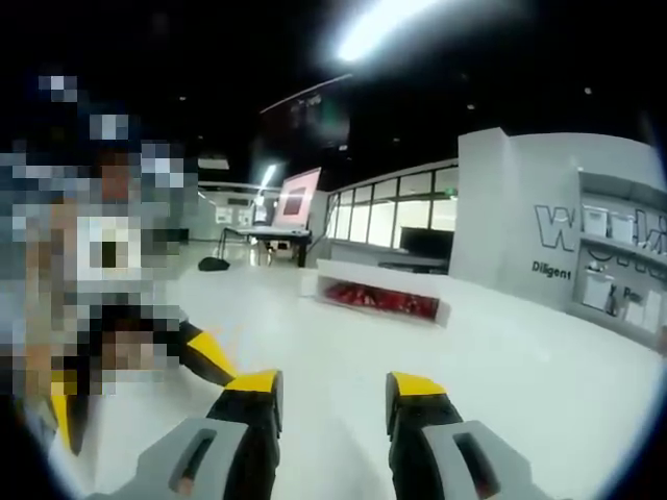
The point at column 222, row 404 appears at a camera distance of 2.5 inches.
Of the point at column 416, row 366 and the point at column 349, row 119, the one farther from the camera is the point at column 349, row 119.
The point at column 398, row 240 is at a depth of 162.1 inches.
